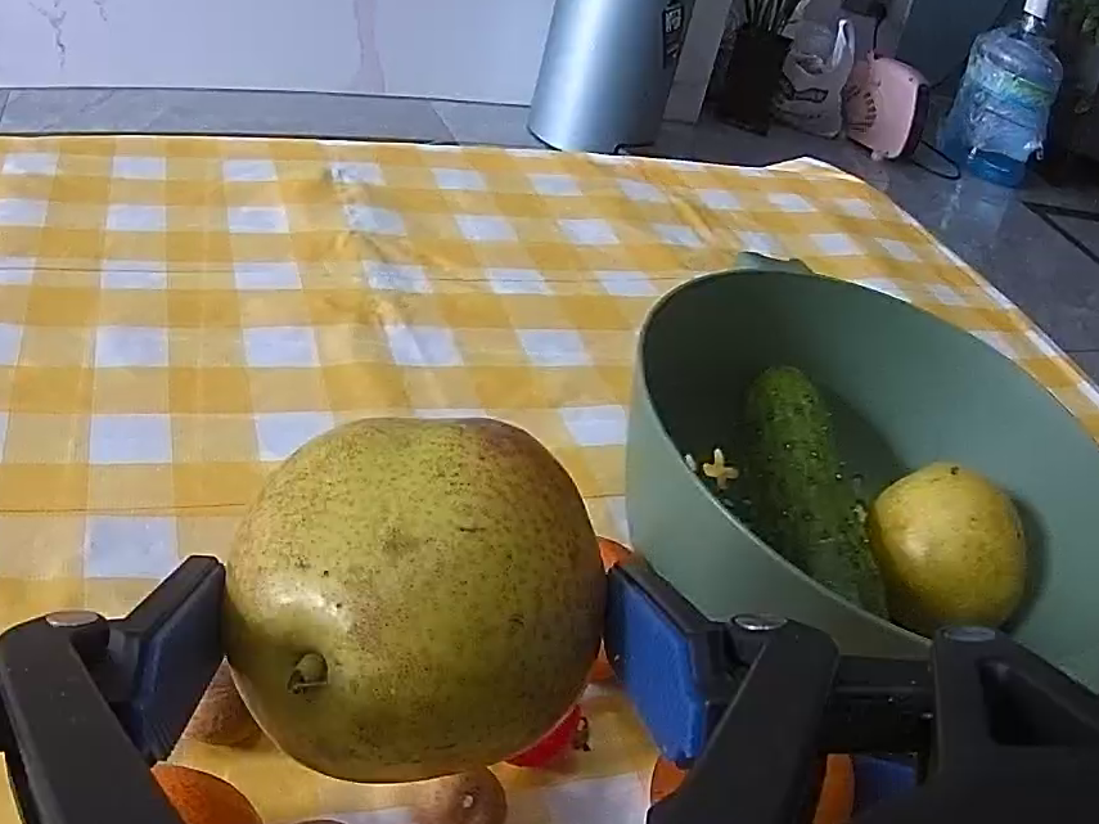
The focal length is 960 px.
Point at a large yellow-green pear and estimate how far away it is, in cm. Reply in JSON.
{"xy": [414, 598], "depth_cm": 11.9}
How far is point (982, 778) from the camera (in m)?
0.063
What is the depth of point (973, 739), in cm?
6.9
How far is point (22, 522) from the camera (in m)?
0.292
